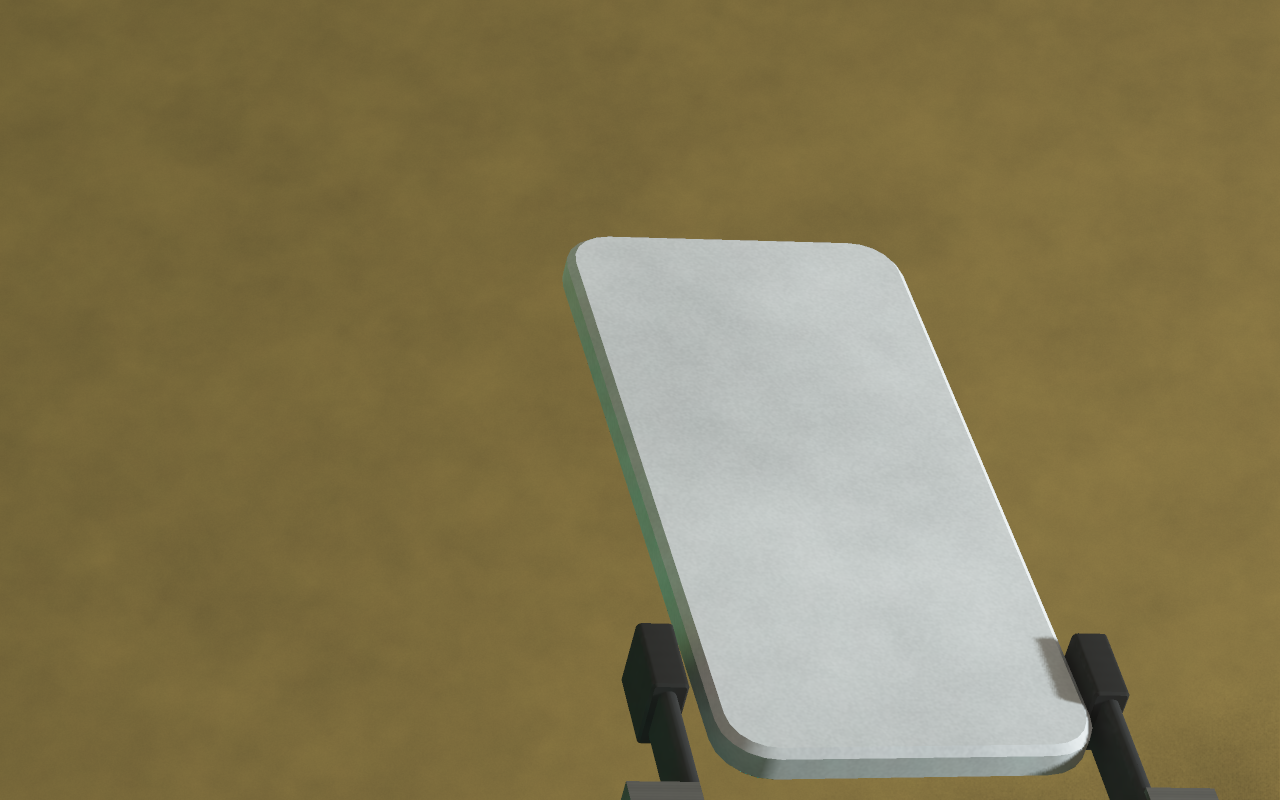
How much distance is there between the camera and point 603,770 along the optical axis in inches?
77.76

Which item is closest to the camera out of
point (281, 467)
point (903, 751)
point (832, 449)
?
point (903, 751)

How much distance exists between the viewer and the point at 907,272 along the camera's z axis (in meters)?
2.172

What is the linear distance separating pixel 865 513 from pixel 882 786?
4.018 feet

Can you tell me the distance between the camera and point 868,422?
779 millimetres

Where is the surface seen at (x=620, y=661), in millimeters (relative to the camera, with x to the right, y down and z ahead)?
(-10, 135, 2016)

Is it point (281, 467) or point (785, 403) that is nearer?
point (785, 403)

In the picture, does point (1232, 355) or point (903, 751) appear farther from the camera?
point (1232, 355)

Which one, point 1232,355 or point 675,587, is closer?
point 675,587

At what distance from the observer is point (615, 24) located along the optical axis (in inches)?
90.24

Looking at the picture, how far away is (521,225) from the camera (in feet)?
7.212

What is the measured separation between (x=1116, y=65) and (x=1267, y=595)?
37.8 cm

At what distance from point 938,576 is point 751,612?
41mm

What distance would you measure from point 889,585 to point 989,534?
2.9cm

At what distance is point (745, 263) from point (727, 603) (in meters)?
0.107

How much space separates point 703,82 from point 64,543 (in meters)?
0.470

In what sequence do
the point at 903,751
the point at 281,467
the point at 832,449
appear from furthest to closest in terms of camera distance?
1. the point at 281,467
2. the point at 832,449
3. the point at 903,751

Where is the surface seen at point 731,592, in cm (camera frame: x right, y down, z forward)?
(1.7, 3.6, 73.0)

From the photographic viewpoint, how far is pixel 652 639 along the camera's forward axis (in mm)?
711

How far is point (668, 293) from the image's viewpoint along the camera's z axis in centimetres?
79.8

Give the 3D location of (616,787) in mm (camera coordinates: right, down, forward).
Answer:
(-12, 195, 1969)

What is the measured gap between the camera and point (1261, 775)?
77.42 inches

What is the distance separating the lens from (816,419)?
30.55 inches
